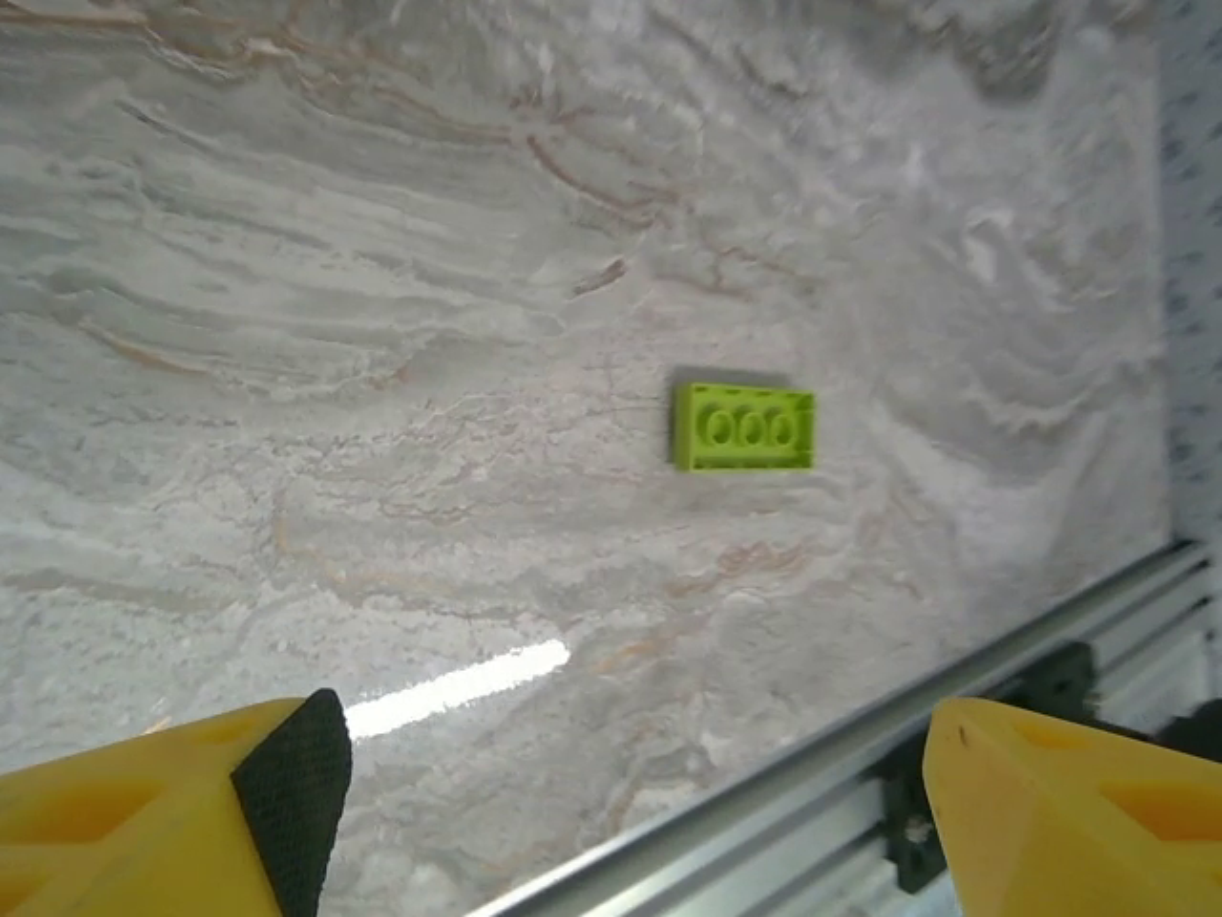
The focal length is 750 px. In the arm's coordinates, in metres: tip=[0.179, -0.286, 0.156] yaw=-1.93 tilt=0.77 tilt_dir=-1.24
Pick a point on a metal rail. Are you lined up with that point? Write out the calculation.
Metal rail: at (841, 784)
Where the gripper would land if lowered straight down: (328, 592)
Gap right in the picture ≈ 0.222 m
Gap up in the picture ≈ -0.109 m
Picture right, in the arm's axes = (cos(yaw), sin(yaw)) = (cos(-1.93), sin(-1.93)) = (-0.352, -0.936)
Picture up, in the arm's axes = (-sin(yaw), cos(yaw)) = (0.936, -0.352)
Move = gap right * picture right + gap up * picture up = 0.222 * (-0.352, -0.936) + (-0.109) * (0.936, -0.352) = (-0.180, -0.169) m
New position = tip + move = (0.179, -0.286) + (-0.180, -0.169) = (-0.001, -0.455) m
Distance to move = sqrt((-0.180)^2 + (-0.169)^2) = 0.247 m
Lined up (within 0.02 m)? 0.247 >= 0.02, so no
